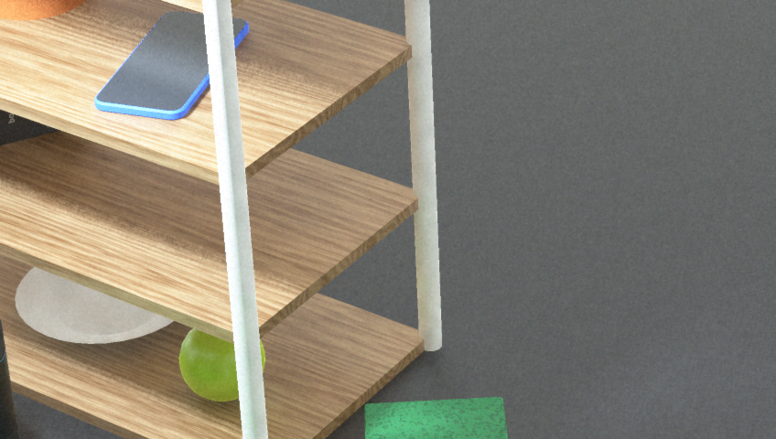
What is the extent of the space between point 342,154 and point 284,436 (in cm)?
46.6

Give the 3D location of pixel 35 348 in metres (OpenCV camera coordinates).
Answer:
(-0.307, 0.113, 2.195)

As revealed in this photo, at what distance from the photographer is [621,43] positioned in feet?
8.645

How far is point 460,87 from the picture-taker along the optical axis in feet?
8.438

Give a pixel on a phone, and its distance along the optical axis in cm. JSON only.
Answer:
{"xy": [164, 69], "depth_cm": 199.1}

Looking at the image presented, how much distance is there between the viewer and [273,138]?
191.1 centimetres

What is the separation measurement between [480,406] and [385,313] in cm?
19.9

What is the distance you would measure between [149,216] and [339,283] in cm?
24.7

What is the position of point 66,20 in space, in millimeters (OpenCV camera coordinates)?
(-266, -165, 2086)

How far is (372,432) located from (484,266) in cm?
29.7

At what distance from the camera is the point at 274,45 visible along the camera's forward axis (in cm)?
203.5

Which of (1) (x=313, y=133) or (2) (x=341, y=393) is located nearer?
(2) (x=341, y=393)

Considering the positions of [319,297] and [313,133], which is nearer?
[319,297]

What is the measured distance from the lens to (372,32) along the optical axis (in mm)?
2046

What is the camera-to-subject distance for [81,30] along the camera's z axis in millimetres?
2070

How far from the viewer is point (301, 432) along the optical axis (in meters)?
2.079

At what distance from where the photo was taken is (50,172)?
7.098 ft

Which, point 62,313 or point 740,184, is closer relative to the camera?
point 62,313
